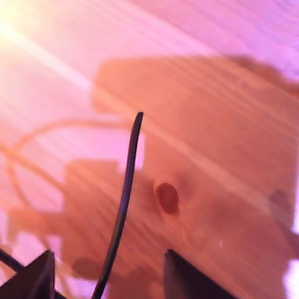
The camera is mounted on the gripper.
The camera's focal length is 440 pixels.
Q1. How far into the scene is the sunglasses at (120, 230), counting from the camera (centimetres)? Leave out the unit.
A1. 23.8

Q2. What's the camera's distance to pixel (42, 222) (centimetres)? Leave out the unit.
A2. 24.8

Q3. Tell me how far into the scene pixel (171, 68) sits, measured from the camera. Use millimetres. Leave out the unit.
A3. 236

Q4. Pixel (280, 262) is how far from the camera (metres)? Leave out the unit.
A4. 0.219

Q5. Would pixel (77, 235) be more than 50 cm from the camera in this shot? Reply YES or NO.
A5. NO

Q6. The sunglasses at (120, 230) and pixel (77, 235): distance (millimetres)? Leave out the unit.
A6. 26

